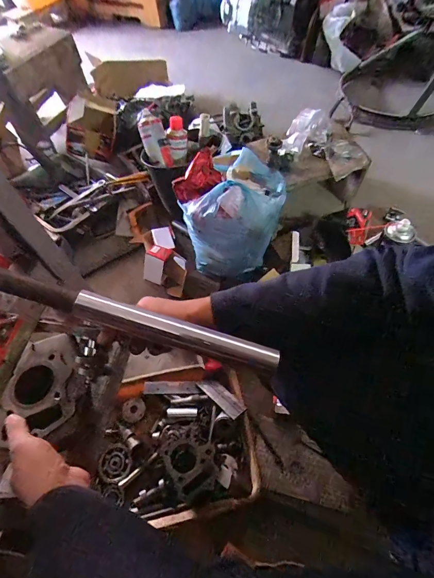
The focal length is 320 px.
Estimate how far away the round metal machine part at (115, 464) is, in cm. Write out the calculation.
Edge pixels: (115, 442), (115, 482)
Physical size ≈ 8.2 cm
Apparent size = 482 - 442 = 40 px
Depth = focal length * physical size / apparent size = 320 * 8.2 / 40 = 65.6 cm
